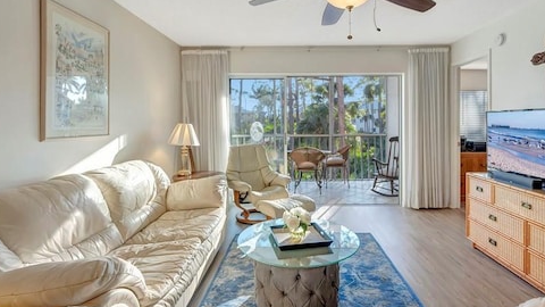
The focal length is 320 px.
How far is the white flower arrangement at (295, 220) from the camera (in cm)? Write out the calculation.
Edges: (282, 219), (311, 219)
Actual size ≈ 21.5 cm
Size in pixels = 311 - 282 = 29 px
Distance from the camera = focal length · actual size / size in pixels = 320 · 21.5 / 29 = 237.2 cm
